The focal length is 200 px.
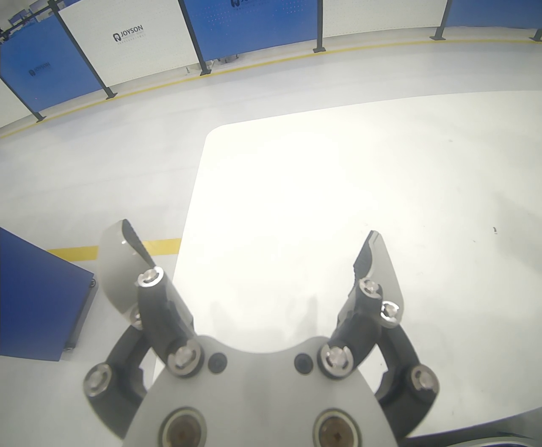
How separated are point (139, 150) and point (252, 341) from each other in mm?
2107

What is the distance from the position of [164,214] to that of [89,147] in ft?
5.292

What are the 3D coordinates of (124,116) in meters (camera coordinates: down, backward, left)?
(-1.291, -2.359, 1.673)

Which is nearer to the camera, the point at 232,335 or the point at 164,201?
the point at 232,335

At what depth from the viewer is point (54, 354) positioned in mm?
831

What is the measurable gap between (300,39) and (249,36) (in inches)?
25.46

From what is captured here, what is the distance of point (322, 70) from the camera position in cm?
213.0

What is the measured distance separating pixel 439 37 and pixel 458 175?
133.21 inches

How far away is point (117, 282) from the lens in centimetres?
8.6

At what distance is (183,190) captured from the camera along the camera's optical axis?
1.422 metres

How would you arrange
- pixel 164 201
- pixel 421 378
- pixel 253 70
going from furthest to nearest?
pixel 253 70
pixel 164 201
pixel 421 378

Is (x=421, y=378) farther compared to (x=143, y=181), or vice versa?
(x=143, y=181)

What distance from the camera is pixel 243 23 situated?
2.306 metres

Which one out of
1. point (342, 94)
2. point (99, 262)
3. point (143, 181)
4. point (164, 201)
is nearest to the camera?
point (99, 262)

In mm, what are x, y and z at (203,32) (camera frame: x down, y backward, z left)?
(-2376, -2383, 744)

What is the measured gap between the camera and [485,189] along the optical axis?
30.8 cm

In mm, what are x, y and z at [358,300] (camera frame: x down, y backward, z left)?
(30, -79, -37)

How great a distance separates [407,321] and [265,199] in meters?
0.271

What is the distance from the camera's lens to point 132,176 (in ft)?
5.330

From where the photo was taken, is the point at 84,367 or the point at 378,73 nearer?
the point at 84,367

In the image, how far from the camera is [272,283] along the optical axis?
284 mm

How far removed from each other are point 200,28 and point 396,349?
3440 mm

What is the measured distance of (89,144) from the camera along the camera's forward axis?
211.3 cm
